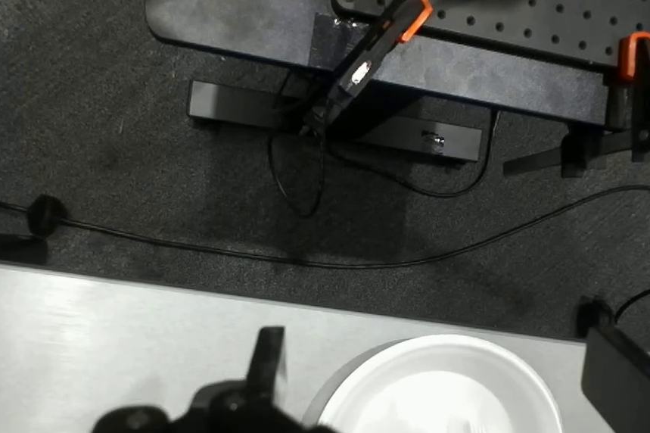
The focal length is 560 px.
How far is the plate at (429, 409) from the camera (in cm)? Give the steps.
Physical size ≈ 21.6 cm
Edge pixels: (310, 408), (553, 398)
Size in pixels = √((553 − 310)² + (408 − 398)²) = 243 px
Depth = focal length × physical size ÷ size in pixels = 560 × 21.6 ÷ 243 = 49.8 cm
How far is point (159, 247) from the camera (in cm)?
119.3
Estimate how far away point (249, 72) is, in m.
1.204
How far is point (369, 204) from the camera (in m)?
1.275
